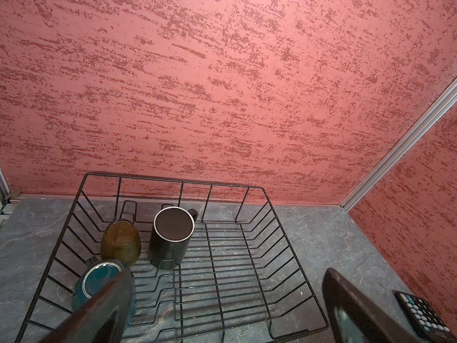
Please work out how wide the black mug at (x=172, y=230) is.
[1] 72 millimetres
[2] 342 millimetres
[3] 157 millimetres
1
